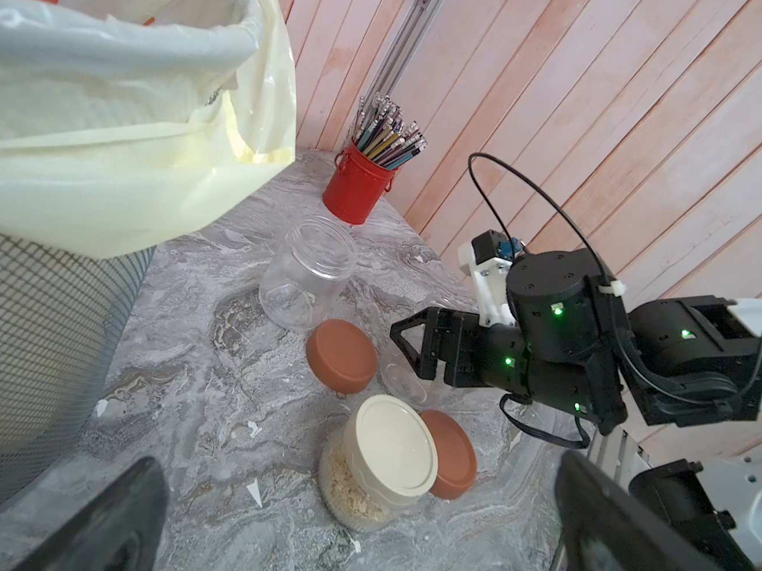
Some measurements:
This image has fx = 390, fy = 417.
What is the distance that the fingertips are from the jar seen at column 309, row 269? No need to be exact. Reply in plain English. 288 mm away.
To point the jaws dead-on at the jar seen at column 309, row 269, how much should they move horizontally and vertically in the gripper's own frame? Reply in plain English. The alignment correction needed for the jar seen at column 309, row 269 in the gripper's own frame is 52 mm to the left and 98 mm down.
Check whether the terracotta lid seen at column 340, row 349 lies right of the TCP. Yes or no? no
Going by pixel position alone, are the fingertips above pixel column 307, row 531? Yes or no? Yes.
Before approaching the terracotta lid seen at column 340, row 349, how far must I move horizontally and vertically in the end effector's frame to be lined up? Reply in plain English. Move 25 mm to the left and 198 mm down.
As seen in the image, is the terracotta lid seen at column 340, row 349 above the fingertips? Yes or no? Yes.
